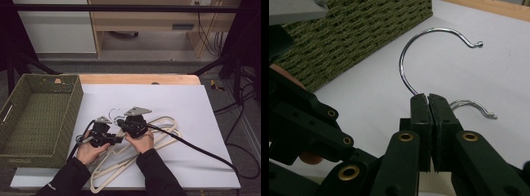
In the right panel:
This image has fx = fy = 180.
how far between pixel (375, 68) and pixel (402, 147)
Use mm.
approx 226 millimetres

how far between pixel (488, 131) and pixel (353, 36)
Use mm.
approx 221 millimetres

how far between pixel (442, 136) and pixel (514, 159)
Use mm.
approx 126 millimetres

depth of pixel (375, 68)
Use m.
It's roughly 0.279 metres from the lens.

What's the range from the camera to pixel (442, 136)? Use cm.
Somewhere near 7.7 centimetres.

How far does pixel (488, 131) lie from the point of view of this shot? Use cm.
Around 17.9 centimetres.

